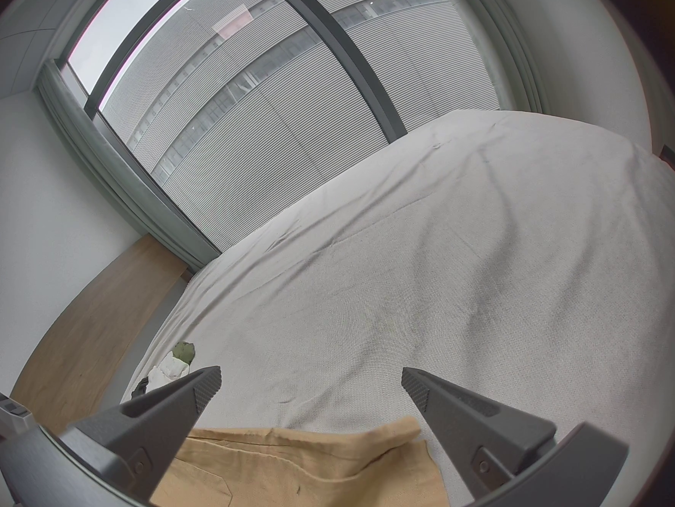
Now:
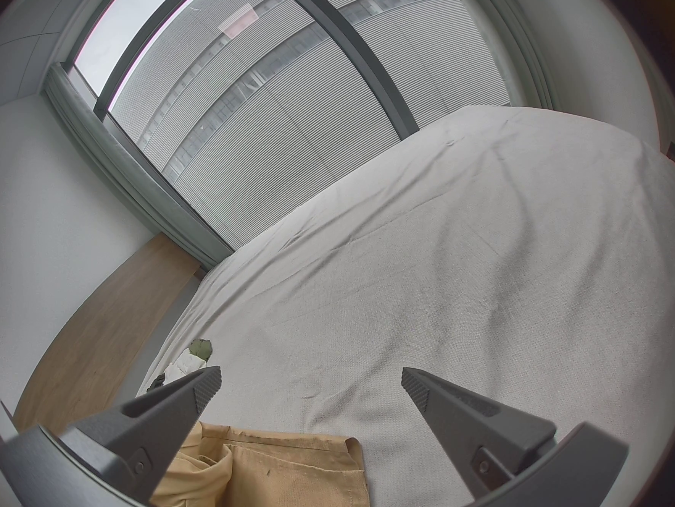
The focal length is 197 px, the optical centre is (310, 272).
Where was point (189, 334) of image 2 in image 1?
[174, 337]
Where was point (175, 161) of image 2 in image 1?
[166, 161]
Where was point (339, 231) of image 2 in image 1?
[322, 234]
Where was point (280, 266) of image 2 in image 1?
[263, 268]
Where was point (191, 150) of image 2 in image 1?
[182, 150]
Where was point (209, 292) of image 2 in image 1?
[194, 295]
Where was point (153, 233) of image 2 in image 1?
[140, 234]
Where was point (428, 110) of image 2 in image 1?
[415, 114]
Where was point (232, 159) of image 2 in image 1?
[220, 161]
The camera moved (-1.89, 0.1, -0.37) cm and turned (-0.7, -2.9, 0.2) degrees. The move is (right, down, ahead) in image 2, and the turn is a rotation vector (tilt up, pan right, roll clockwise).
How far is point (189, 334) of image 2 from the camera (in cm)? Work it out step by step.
Match in image 1: (174, 337)
Lens distortion: too large to triangulate
Estimated depth: about 69.5 cm
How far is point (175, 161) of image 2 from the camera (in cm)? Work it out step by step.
Match in image 1: (166, 161)
Lens distortion: too large to triangulate
Estimated depth: about 104.9 cm
